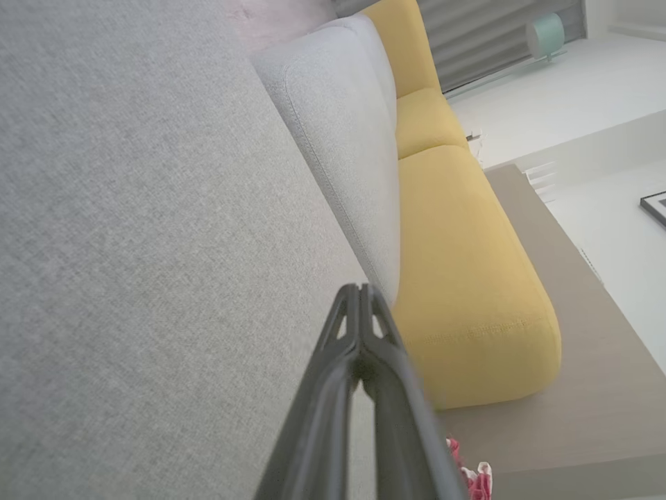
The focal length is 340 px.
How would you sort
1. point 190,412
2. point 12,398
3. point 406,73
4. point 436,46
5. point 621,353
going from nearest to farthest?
point 12,398, point 190,412, point 621,353, point 406,73, point 436,46

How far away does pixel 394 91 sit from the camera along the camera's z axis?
222.9 cm

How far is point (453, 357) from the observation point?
2.432ft

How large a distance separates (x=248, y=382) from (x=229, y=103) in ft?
0.680

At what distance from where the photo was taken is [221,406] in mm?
177

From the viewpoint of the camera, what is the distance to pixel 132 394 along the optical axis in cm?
14.1

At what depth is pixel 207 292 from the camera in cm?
19.0

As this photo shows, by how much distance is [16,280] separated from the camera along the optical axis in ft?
0.386

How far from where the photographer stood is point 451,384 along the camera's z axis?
0.792 m

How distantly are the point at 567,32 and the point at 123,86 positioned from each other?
411.9 cm

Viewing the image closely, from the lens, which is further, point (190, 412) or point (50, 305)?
point (190, 412)

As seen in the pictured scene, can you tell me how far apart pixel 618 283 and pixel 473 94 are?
231.0 centimetres

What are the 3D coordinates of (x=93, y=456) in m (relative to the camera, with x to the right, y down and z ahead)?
(-0.088, 0.076, 0.123)

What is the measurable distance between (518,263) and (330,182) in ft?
1.801

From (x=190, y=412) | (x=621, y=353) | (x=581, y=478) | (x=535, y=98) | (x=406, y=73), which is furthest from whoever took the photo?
(x=406, y=73)

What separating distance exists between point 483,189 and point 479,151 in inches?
40.41

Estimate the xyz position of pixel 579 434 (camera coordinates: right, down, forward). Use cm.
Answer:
(57.2, 42.8, 71.4)

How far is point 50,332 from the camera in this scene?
122 millimetres

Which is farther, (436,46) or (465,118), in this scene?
(436,46)

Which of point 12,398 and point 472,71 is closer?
point 12,398

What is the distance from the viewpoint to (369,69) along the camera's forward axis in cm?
126.1

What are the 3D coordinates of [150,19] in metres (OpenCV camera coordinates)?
(-0.113, -0.143, 0.218)

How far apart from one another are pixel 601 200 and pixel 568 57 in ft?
6.132
